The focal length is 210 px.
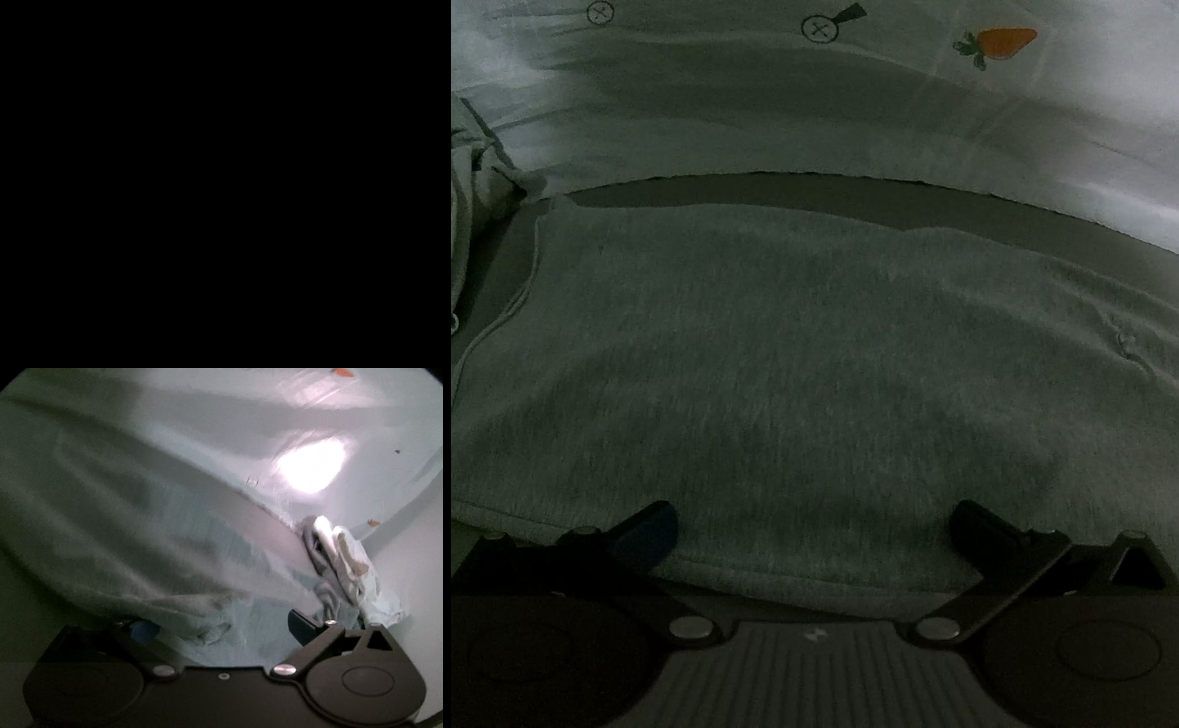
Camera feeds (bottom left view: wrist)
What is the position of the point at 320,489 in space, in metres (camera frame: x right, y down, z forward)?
(0.265, -0.196, 0.514)

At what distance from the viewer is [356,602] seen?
1.208ft

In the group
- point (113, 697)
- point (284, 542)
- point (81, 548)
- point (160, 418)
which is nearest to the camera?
point (113, 697)

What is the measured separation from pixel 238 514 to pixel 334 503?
34.2 centimetres

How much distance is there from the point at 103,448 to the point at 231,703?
38.3 centimetres

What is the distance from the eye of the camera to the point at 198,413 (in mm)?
350

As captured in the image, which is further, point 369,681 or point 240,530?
point 240,530

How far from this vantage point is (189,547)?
9.82 inches

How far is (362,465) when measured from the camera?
43.6cm

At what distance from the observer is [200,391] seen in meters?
0.310

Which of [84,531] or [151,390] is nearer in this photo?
[84,531]

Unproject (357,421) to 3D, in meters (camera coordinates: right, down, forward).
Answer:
(0.322, -0.337, 0.341)

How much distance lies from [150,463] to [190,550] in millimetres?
204

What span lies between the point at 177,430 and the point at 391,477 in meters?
0.626

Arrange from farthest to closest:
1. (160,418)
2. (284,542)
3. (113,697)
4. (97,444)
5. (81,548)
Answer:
(284,542) > (160,418) > (97,444) > (81,548) > (113,697)

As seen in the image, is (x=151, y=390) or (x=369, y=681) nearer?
(x=369, y=681)

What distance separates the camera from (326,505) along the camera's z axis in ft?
1.792

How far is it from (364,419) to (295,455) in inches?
8.81

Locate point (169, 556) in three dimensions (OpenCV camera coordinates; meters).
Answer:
(-0.062, -0.003, 0.219)

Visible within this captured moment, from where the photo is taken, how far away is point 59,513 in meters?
0.160

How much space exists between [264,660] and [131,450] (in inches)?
15.64

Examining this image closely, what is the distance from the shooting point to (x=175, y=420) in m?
0.358

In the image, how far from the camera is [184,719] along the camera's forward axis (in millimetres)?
37
